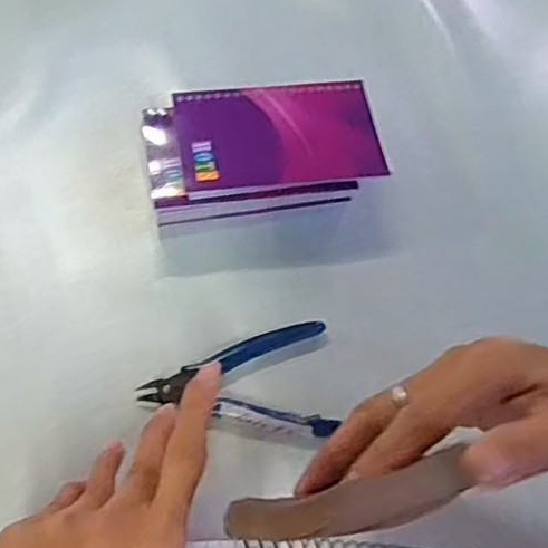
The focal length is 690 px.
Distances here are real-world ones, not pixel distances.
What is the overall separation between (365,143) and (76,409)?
0.813 feet

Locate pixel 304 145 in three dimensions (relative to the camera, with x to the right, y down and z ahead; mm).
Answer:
(16, -83, 457)

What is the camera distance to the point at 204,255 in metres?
0.456

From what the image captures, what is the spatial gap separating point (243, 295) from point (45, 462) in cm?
16.0

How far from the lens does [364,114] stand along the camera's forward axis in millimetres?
473

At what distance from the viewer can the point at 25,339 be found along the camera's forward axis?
40.6 cm

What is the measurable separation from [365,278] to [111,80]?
24.8 cm

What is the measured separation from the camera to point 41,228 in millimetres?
445

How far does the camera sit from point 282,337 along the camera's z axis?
440 mm

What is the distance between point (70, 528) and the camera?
0.872 feet

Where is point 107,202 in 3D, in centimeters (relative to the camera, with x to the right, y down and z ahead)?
(-11.5, -4.9, 46.3)

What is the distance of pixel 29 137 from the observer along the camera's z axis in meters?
0.481

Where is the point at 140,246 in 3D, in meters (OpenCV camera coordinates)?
(-0.091, -0.019, 0.453)

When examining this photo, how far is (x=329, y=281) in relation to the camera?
463mm

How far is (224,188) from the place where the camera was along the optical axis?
438 mm
